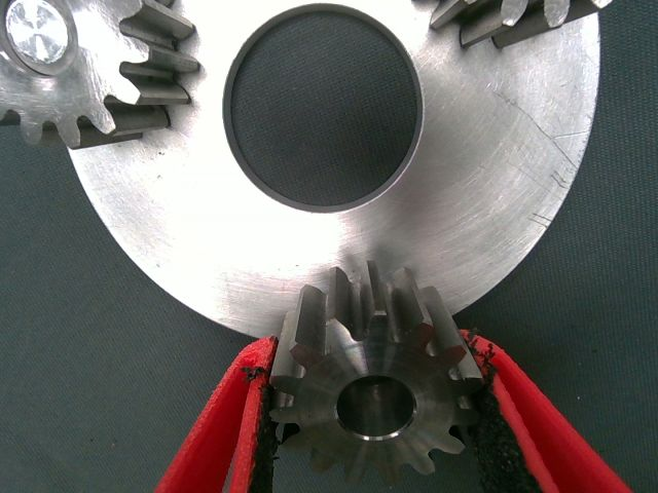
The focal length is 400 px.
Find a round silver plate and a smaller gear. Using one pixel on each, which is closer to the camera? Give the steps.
Round silver plate: pixel (480, 189), depth ≈ 10.6 cm
Smaller gear: pixel (375, 372), depth ≈ 7.4 cm
Depths: 7.4 < 10.6
Closer: smaller gear
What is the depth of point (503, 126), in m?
0.100
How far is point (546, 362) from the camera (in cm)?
13.1
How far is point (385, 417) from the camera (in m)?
0.080
